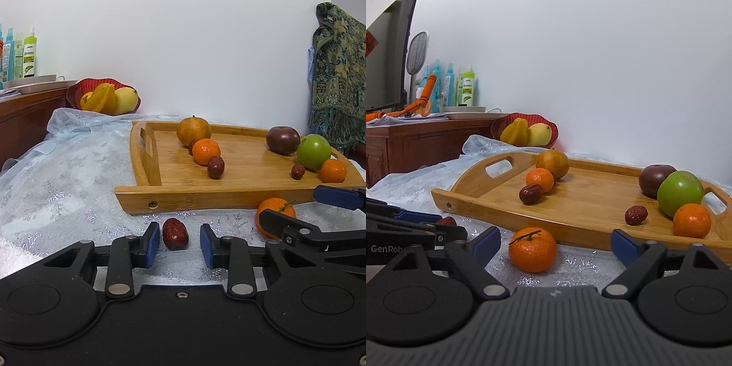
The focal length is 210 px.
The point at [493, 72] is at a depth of 0.81 m.
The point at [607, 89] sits 0.67 m from the camera.
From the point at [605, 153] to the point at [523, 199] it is 0.55 m.
